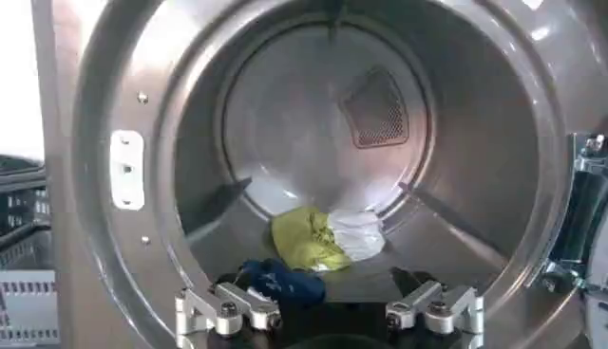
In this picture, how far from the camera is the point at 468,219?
The depth is 2.6 inches.
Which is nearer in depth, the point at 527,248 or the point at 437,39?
The point at 527,248 is nearer.
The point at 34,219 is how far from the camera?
Roughly 3.5 inches.
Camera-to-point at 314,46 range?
Maybe 3.2 inches.
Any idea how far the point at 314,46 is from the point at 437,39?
Estimated: 1.2 inches.
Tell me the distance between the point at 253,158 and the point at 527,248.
Approximately 2.7 inches.
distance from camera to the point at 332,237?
That's 3.2 inches.
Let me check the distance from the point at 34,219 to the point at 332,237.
I get 3.4 inches.
